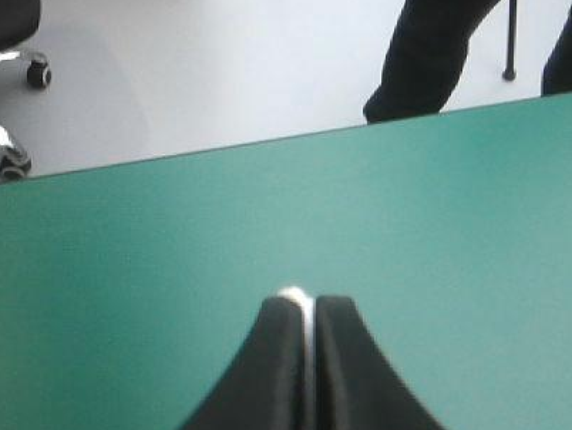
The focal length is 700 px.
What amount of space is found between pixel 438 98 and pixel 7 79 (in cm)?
101.2

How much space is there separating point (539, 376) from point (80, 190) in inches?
14.08

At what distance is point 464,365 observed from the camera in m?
0.473

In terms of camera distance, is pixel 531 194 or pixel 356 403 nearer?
pixel 356 403

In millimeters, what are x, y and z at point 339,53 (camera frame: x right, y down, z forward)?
(132, -402, 1719)

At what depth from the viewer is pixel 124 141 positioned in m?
1.571

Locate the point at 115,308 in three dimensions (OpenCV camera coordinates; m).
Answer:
(-0.116, 0.063, 0.495)

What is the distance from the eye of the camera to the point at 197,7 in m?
1.809

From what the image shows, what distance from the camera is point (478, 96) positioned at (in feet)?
5.370

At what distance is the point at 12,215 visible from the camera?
0.536 metres

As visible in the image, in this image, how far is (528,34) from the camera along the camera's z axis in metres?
1.744

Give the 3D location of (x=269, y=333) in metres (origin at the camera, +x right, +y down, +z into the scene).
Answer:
(-0.002, 0.017, 0.102)

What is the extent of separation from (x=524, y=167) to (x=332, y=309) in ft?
1.618

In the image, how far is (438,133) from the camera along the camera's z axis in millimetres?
583

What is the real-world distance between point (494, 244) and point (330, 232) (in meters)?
0.122

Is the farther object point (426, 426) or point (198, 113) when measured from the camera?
point (198, 113)

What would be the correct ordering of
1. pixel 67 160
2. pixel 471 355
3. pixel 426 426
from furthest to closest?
1. pixel 67 160
2. pixel 471 355
3. pixel 426 426

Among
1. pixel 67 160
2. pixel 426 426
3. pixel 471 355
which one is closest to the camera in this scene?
pixel 426 426

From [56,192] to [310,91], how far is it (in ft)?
3.810

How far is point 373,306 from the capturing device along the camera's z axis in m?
0.496

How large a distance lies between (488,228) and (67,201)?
0.321m

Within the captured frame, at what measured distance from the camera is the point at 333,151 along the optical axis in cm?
57.2
